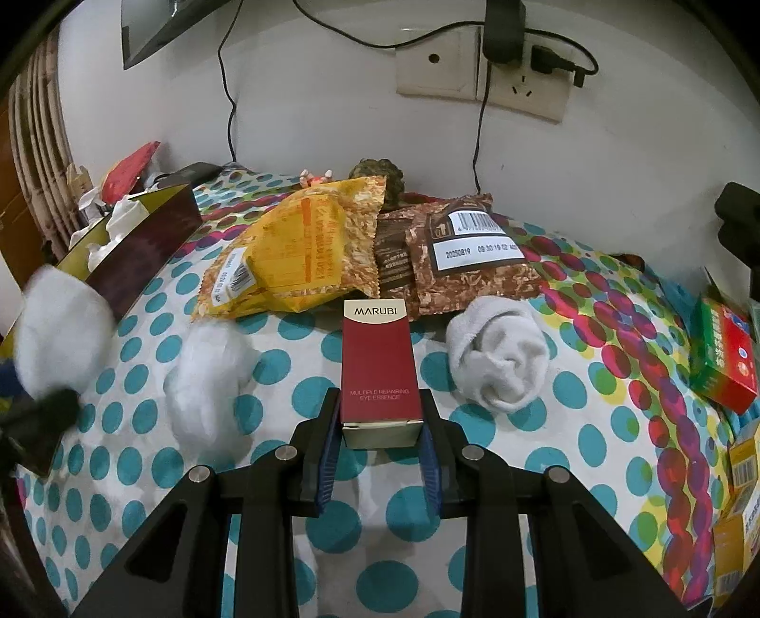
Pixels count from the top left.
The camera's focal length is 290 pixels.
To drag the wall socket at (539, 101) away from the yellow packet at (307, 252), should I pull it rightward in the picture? yes
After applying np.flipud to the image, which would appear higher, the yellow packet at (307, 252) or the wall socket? the yellow packet
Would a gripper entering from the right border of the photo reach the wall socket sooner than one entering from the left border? yes
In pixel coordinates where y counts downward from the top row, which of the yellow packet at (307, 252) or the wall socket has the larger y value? the yellow packet
